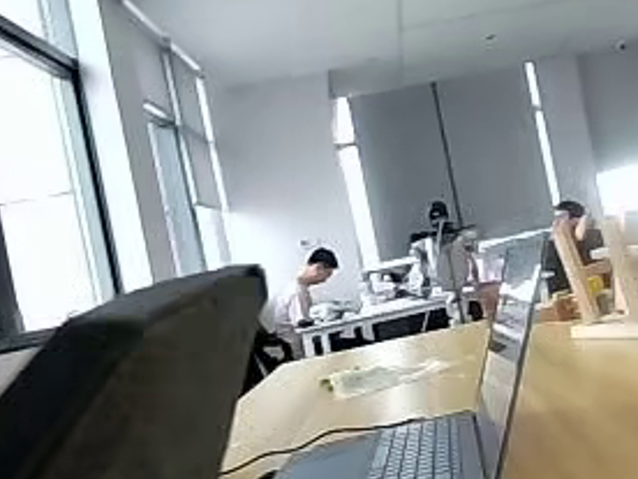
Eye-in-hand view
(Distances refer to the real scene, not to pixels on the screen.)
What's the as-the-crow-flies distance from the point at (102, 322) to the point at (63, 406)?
1 centimeter
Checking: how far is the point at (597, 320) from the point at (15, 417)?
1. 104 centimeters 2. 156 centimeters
1
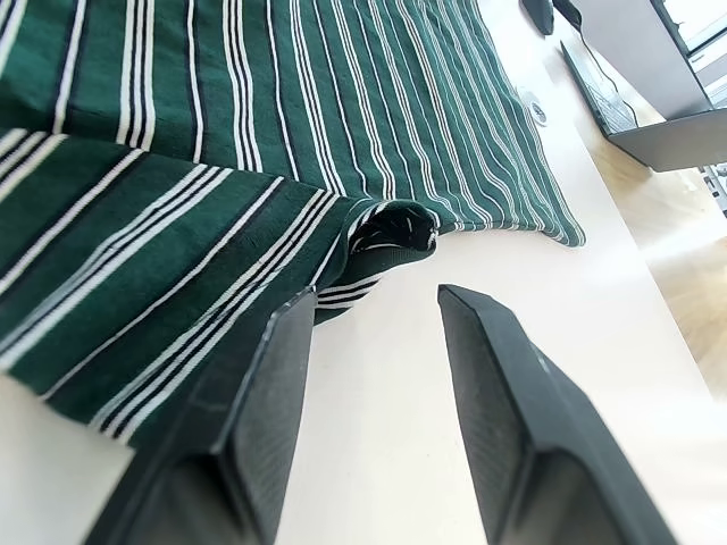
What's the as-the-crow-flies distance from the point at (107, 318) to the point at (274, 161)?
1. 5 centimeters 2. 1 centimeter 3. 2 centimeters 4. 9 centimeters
4
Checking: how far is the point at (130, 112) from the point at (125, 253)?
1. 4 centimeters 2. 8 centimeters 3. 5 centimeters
3
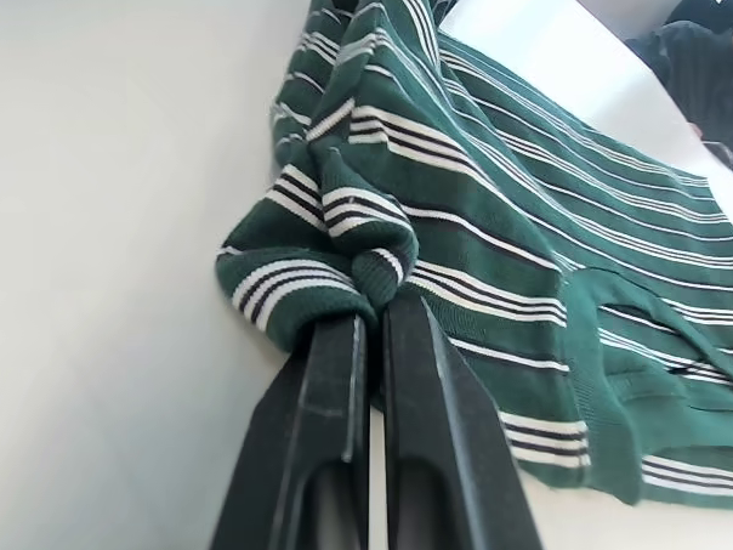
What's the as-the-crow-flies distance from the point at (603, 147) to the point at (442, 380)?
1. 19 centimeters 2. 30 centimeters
2
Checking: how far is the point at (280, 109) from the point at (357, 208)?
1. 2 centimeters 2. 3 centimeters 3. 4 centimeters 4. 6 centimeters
4
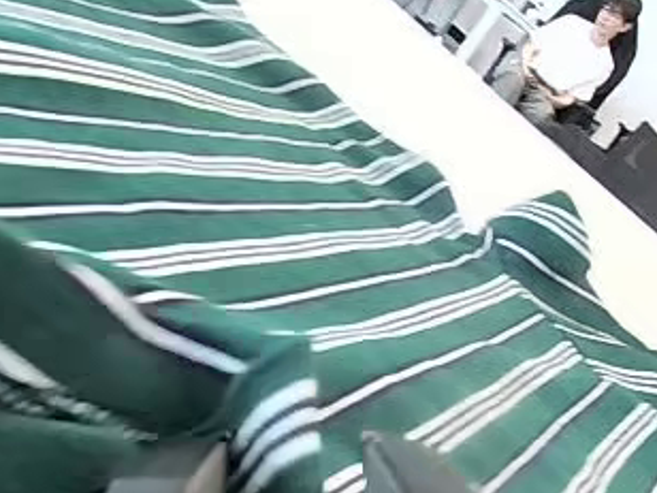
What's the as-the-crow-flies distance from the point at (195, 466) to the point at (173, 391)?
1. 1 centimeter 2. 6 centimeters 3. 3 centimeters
3
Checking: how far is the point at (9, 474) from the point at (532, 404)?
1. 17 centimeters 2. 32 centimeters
1
